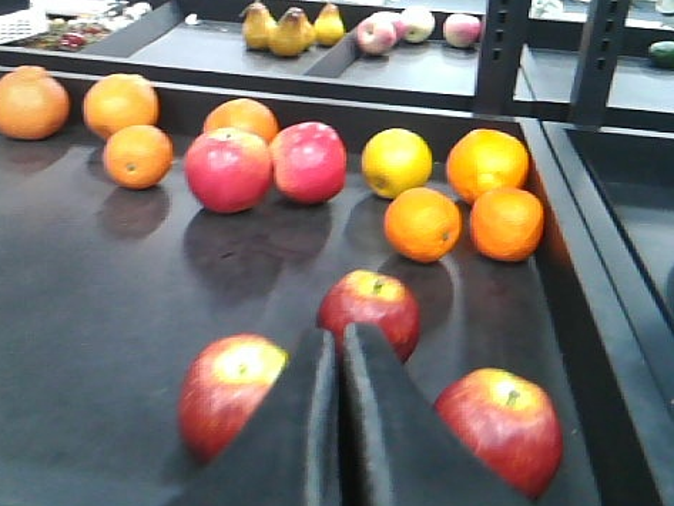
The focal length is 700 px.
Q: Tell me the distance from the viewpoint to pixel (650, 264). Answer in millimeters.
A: 752 mm.
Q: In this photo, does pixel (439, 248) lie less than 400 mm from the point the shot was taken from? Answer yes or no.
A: No.
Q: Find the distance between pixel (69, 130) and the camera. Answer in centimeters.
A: 100.5 cm.
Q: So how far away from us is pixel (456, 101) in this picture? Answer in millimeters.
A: 1018 mm.
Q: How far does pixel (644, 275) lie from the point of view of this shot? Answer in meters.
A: 0.611 m.
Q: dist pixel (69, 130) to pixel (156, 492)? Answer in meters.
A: 0.773 m.
